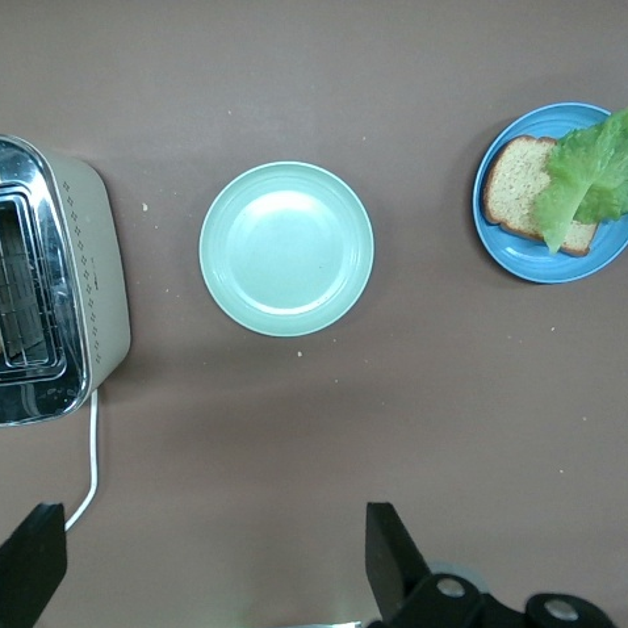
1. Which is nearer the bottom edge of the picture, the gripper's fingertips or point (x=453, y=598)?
point (x=453, y=598)
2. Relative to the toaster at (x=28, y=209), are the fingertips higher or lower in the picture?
lower
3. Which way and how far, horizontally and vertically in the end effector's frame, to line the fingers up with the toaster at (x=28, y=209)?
17.2 centimeters left; 13.1 centimeters up
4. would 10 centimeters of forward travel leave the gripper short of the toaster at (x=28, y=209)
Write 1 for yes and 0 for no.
1
